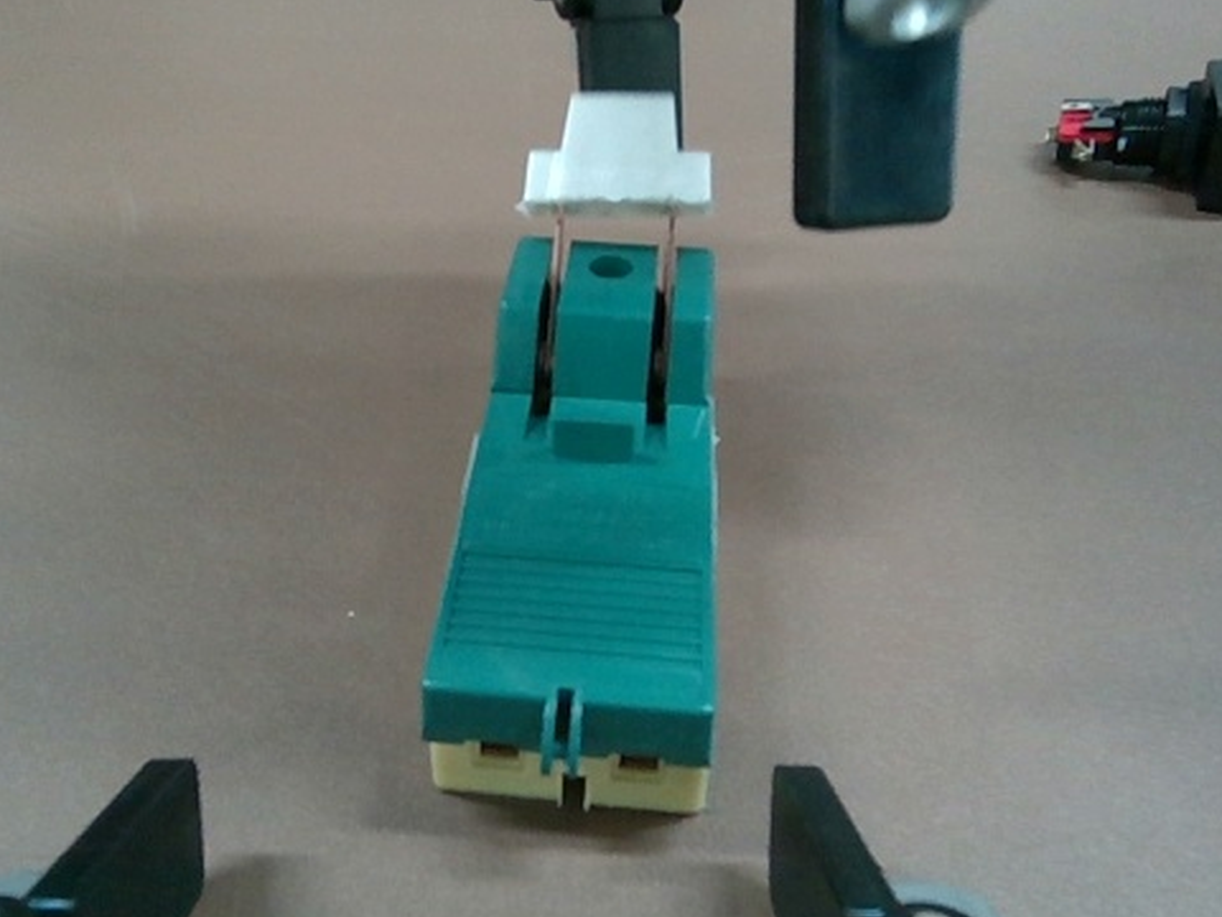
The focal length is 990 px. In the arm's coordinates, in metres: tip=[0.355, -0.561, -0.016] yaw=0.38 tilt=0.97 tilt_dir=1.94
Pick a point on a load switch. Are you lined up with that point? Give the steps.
Load switch: at (579, 566)
Spot straight below the gripper: (485, 822)
Error right in the image ~ 0.015 m
Error up in the image ~ 0.024 m
Image right, in the arm's axes = (cos(yaw), sin(yaw)) = (cos(0.38), sin(0.38)) = (0.929, 0.371)
Image up, in the arm's axes = (-sin(yaw), cos(yaw)) = (-0.371, 0.929)
Move = error right * image right + error up * image up = 0.015 * (0.929, 0.371) + 0.024 * (-0.371, 0.929) = (0.005, 0.028) m
New position = tip + move = (0.355, -0.561) + (0.005, 0.028) = (0.360, -0.533) m
Distance to move = sqrt(0.005**2 + 0.028**2) = 0.028 m
Lined up (within 0.02 m)? 0.028 >= 0.02, so no
